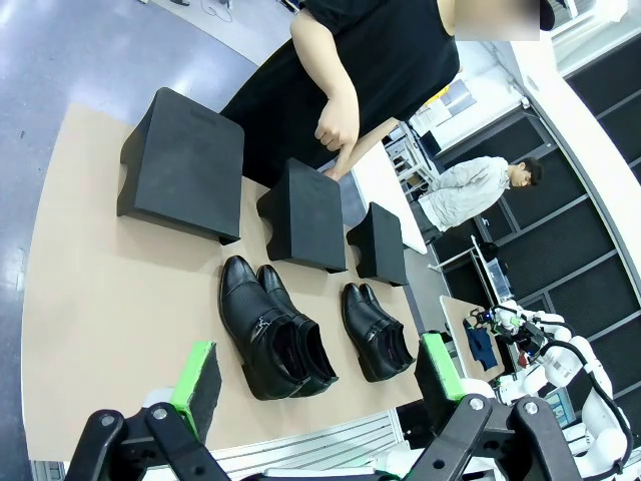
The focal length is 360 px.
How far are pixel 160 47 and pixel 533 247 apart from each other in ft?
16.591

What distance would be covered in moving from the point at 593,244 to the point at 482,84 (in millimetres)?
3076

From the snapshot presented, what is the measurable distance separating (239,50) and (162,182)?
286.4 cm

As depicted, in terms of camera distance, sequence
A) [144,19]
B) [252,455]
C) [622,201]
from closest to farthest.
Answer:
[252,455]
[144,19]
[622,201]

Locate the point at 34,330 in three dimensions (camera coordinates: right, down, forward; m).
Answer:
(-0.352, 0.104, 0.342)

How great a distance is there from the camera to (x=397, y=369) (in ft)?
2.755

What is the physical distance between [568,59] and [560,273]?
306.9cm

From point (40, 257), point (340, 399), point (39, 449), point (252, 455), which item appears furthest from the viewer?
point (340, 399)

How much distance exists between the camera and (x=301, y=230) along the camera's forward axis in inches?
31.35

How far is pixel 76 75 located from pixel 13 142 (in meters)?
0.608

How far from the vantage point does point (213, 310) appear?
0.602m

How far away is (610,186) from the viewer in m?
3.495

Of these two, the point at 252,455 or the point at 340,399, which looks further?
the point at 340,399

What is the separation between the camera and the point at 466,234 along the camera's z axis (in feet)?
17.918

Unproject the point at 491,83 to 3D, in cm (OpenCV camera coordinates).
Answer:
(278.8, -263.8, 505.9)

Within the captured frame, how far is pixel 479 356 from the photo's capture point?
87.98 inches

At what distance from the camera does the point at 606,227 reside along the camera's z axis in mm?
3785

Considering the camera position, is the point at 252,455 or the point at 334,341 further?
the point at 334,341

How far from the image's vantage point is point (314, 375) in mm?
601

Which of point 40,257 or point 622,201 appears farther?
point 622,201

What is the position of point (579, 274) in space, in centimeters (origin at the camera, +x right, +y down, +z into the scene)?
(350.3, 38.0, 402.6)

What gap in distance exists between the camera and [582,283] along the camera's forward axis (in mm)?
3976

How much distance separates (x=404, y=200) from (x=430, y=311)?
114.01 inches
